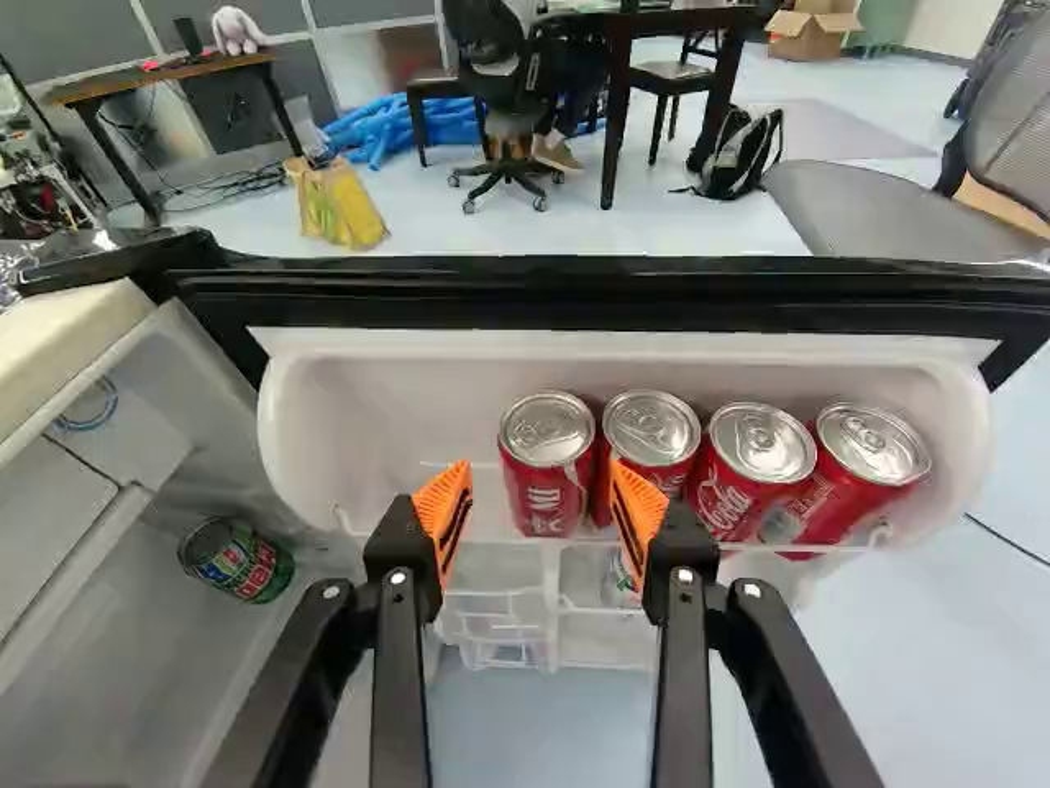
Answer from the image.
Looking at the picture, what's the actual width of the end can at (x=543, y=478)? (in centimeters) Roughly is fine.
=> It measures about 5 cm.
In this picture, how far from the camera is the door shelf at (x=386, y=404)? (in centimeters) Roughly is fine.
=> Around 26 cm.
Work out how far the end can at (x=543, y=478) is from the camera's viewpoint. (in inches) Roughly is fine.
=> 8 in.
